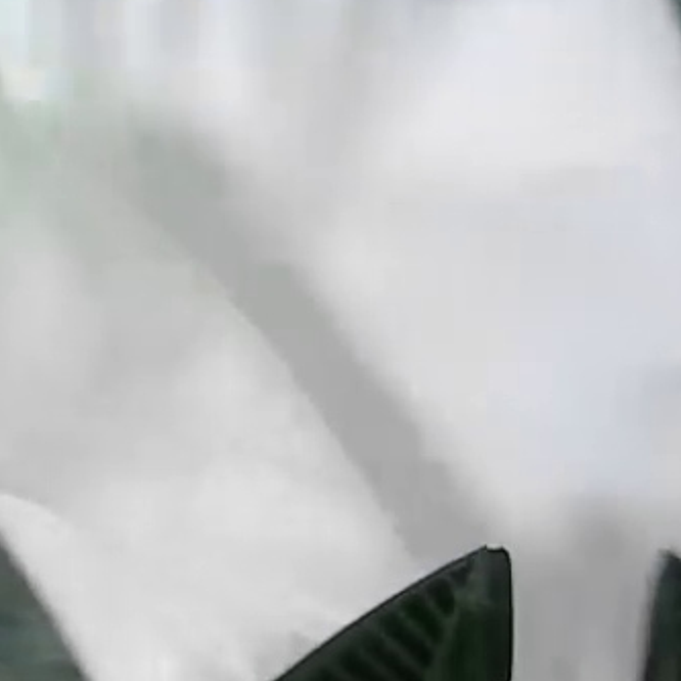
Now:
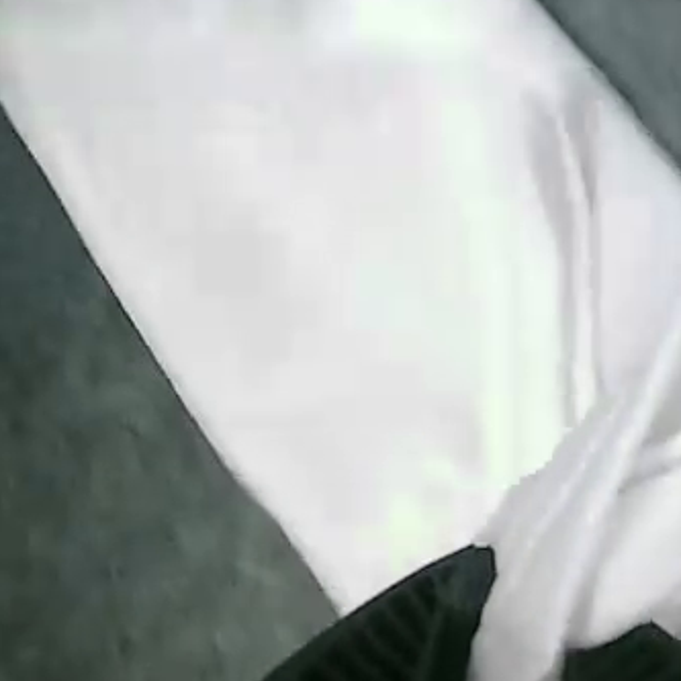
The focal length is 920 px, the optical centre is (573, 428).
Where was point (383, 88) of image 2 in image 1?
[470, 134]
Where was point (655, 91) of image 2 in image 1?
out of view
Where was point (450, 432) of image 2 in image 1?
hidden
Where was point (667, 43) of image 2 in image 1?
out of view
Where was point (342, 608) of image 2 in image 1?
out of view
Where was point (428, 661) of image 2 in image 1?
on the gripper
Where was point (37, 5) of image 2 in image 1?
out of view
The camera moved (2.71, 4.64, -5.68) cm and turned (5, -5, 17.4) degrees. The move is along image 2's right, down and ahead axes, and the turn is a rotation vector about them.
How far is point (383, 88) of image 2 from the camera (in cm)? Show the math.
In image 1: (470, 134)
Lens distortion: small
Corrected for the turn = (470, 134) rotated by (-5, 5, -17.4) degrees = (482, 252)
Parallax in y = 252 − 88 = 164 px
Pixels from centre = 252 − 428 = -176 px
Depth = (focal length × move down − pixels from centre × move ahead) ÷ parallax = (920 × 4.64 − (-176) × (-5.68)) ÷ 164 = (4268.8 − 999.68) ÷ 164 = 3269.12 ÷ 164 = 19.9 cm
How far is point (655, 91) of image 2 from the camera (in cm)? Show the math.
In image 1: out of view, so can't triangulate
Depth by eye ≈ 20.8 cm
